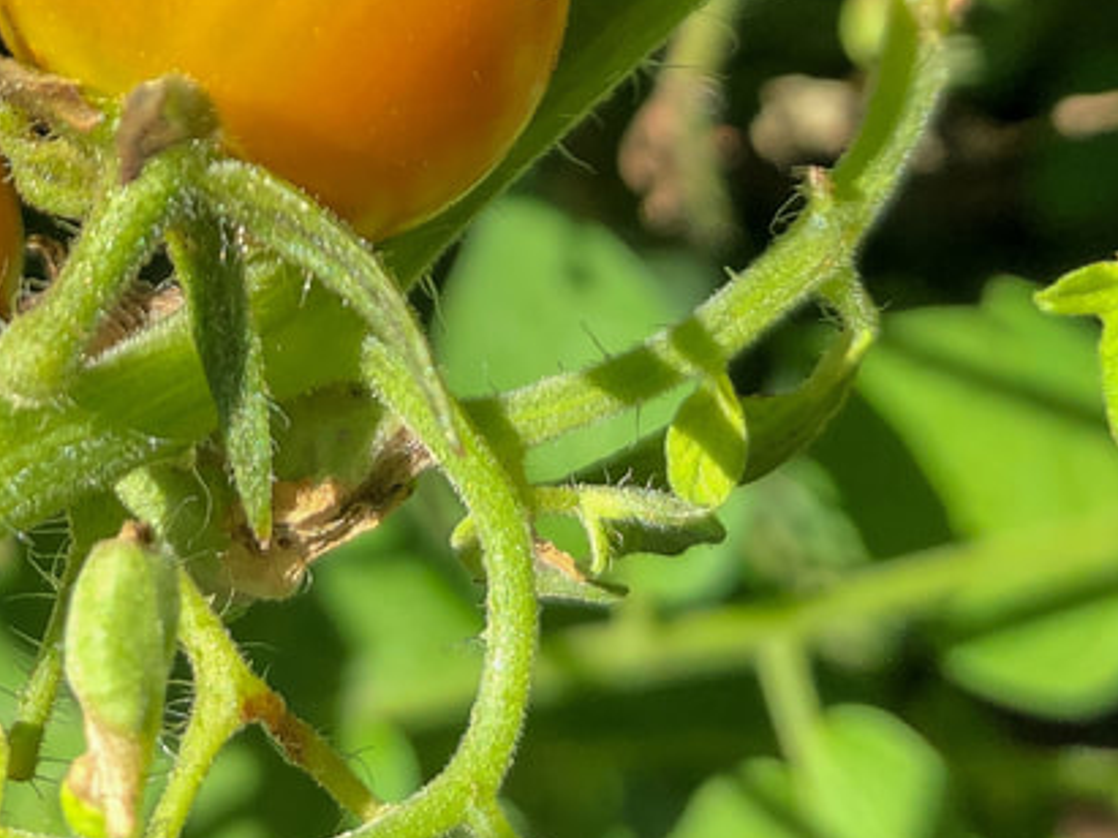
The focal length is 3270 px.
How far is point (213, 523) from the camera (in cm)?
12.5
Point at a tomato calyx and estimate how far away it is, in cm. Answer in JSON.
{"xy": [12, 91], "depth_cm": 12.0}
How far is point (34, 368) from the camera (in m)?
0.115
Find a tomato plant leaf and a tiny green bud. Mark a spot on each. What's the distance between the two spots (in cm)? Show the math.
Tomato plant leaf: pixel (1010, 480), depth ~ 17.3 cm
Tiny green bud: pixel (118, 678), depth ~ 11.0 cm
Difference in the image plane ~ 4.5 cm
Depth difference = 17.3 - 11.0 = 6.3 cm
Total distance = sqrt(difference in the image plane**2 + depth difference**2) = sqrt(4.5**2 + 6.3**2) = 7.7 cm
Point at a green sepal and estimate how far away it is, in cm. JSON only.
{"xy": [229, 360], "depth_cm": 11.2}
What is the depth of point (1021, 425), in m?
0.174
